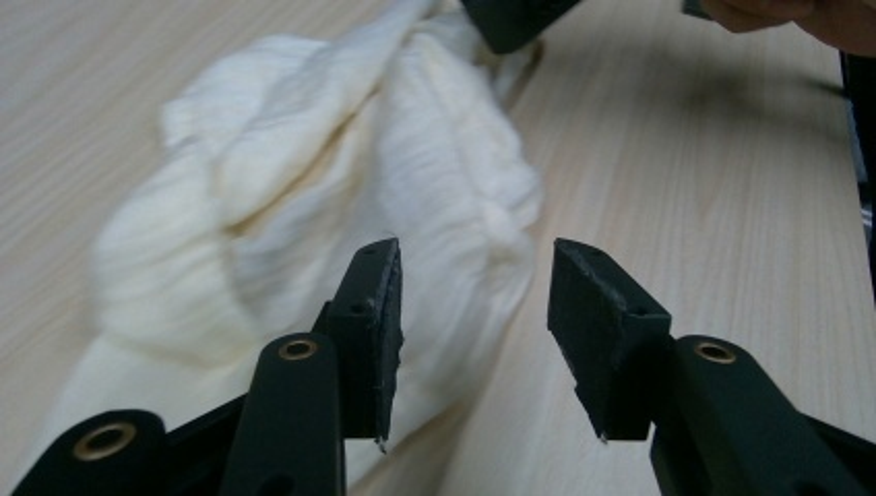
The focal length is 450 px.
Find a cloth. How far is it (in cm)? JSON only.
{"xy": [310, 195], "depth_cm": 17.4}
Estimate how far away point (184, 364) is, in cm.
13.6
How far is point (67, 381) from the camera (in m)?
0.13
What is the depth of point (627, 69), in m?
0.24
